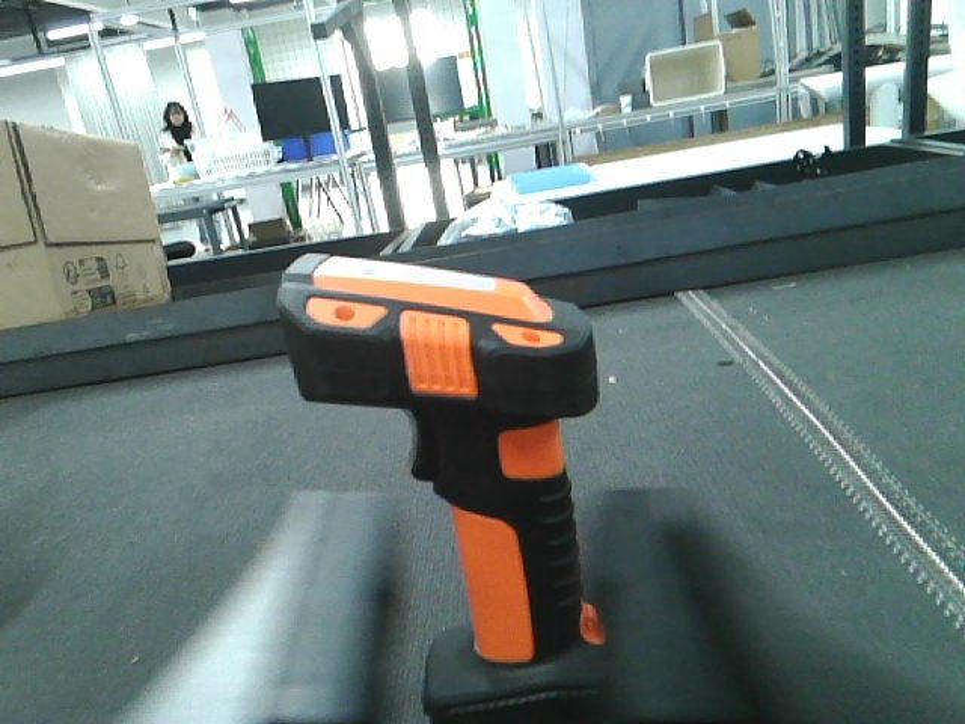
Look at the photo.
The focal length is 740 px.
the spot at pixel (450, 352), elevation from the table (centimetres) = 16
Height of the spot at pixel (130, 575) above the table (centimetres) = 0
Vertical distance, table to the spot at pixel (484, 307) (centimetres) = 17
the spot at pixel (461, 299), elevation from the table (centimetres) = 17
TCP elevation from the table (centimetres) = 17
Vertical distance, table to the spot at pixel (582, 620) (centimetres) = 3
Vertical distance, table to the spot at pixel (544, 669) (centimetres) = 3
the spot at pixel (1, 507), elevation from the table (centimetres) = 0
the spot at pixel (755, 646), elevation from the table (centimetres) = 18
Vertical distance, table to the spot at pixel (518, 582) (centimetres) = 7
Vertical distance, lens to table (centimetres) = 24
